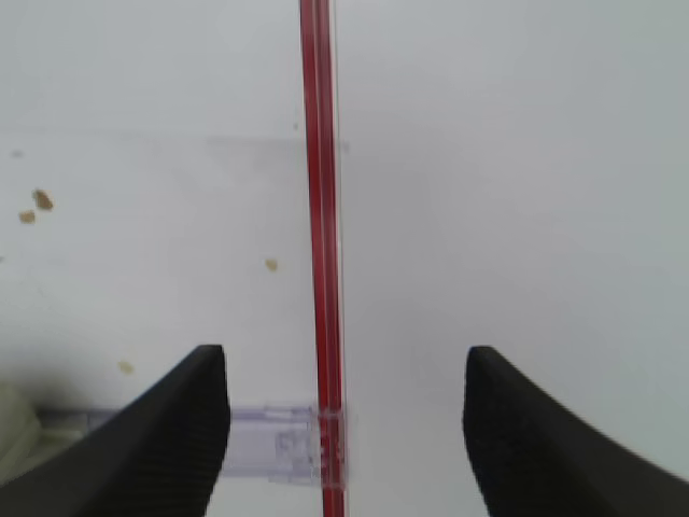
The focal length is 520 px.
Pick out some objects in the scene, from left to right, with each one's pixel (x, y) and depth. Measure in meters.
brown crumb: [28, 217]; 0.215 m
brown crumb: [43, 201]; 0.213 m

